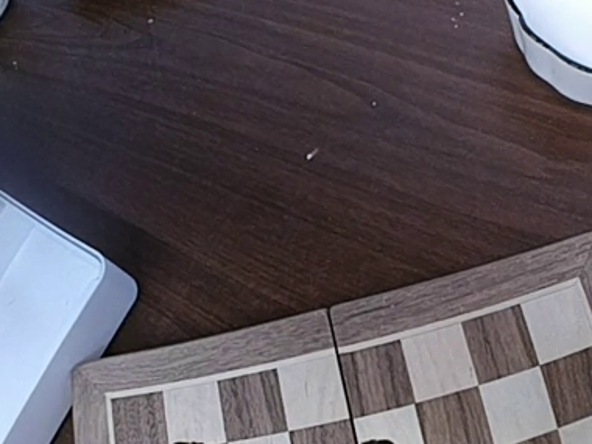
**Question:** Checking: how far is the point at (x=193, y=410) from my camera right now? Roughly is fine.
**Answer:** Roughly 24 centimetres.

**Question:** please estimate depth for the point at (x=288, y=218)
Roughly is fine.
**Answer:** Roughly 30 centimetres.

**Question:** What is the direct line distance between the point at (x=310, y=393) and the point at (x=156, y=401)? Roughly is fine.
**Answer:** Roughly 8 centimetres.

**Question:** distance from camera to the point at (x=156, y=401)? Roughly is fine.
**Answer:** Roughly 25 centimetres.

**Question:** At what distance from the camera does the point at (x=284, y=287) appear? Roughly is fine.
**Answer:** Roughly 29 centimetres.

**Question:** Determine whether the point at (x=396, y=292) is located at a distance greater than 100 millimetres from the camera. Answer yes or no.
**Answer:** Yes.

